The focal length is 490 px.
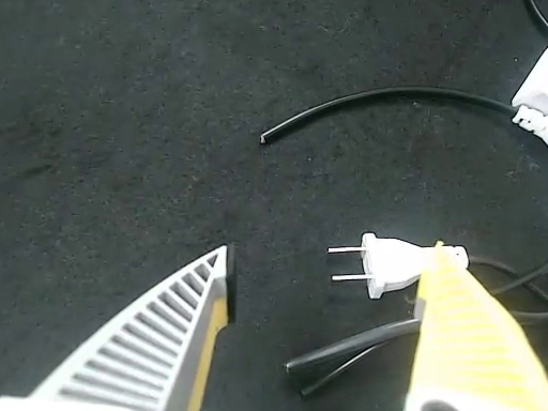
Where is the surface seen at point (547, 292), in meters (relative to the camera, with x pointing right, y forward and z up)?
(0.112, 0.207, -0.036)

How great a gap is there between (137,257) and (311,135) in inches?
3.65

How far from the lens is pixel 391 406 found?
7.13 inches

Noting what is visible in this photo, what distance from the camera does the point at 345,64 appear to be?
238 millimetres

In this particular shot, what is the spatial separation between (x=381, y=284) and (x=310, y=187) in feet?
0.165

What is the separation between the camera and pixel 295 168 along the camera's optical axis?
0.212 metres

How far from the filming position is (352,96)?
0.753ft

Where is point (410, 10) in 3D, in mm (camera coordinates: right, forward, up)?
(73, 259, 104)

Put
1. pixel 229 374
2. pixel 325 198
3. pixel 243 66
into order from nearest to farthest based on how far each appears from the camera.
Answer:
1. pixel 229 374
2. pixel 325 198
3. pixel 243 66

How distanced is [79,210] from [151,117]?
5.1cm

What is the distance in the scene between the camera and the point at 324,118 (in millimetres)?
224

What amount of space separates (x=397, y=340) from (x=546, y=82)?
0.135 metres

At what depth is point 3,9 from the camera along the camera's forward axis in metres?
0.222

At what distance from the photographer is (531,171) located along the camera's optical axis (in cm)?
22.8

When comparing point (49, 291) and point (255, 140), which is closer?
point (49, 291)

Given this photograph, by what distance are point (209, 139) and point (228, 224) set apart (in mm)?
40

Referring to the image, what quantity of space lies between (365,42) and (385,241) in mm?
110

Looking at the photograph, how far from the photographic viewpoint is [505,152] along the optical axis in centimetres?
23.1

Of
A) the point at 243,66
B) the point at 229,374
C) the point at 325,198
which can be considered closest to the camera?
the point at 229,374

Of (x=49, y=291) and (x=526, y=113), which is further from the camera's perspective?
(x=526, y=113)

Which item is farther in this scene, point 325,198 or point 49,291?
point 325,198

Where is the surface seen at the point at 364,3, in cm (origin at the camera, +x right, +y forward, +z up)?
(4.8, 25.6, 10.7)

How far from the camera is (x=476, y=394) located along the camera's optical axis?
0.084 meters
